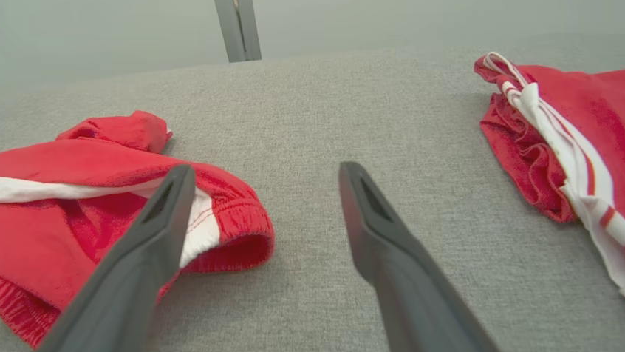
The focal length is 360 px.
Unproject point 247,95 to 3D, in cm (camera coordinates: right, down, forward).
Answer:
(-6.4, -8.1, 35.8)

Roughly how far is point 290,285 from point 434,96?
0.704 ft

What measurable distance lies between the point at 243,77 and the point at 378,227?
1.162ft

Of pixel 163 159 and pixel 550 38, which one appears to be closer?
pixel 163 159

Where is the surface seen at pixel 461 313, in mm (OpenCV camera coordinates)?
(26, 24, 70)

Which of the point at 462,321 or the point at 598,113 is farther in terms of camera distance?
the point at 598,113

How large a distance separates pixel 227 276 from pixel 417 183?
13.4 cm

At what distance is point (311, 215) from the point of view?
234 mm

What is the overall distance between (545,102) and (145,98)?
35.7 centimetres

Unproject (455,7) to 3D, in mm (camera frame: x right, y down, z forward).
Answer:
(265, -313, 701)

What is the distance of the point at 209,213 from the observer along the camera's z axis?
0.555 ft

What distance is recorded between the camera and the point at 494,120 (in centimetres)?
27.9

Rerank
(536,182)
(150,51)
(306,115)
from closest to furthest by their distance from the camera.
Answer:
(536,182), (306,115), (150,51)

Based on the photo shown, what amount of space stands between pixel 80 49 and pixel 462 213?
0.848 metres

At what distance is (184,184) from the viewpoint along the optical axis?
0.315 ft

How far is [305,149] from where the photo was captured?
11.12 inches

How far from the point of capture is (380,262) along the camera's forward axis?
0.273 feet

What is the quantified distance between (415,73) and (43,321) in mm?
353

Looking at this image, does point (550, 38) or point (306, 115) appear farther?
point (550, 38)

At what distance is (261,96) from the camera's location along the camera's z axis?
13.87 inches

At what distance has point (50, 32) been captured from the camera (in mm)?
709

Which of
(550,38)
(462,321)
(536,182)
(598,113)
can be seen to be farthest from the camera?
(550,38)

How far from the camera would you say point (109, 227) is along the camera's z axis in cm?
19.4
